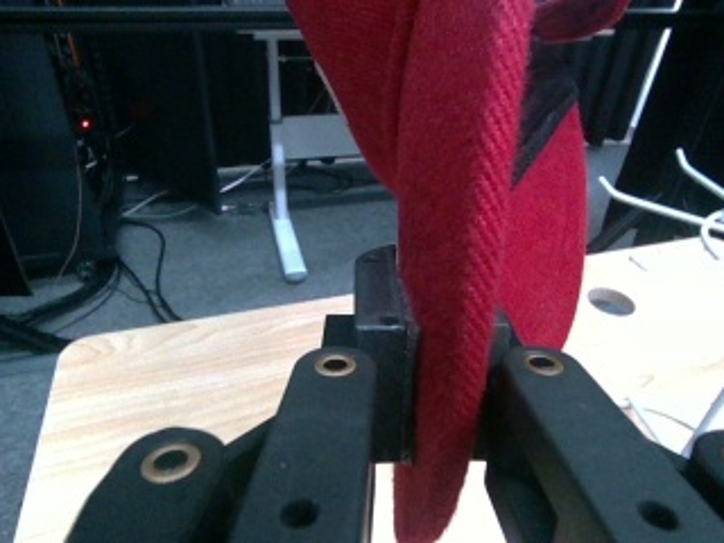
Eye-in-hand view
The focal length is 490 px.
**What's the 3D distance the spot at (218,121) to the spot at (55,53) (feet)?**
The vector from the spot at (218,121) to the spot at (55,53) has a length of 2.1 ft.

**Does the spot at (218,121) sit beyond the 5 ft mark from the camera?**
yes

**what depth is the spot at (41,340) at
[feet]**
In camera coordinates, the spot at (41,340) has a depth of 3.8 ft.

**Work out how far the spot at (71,480) is from the camera's viewpoint. [feet]**
The spot at (71,480) sits 1.1 ft from the camera.

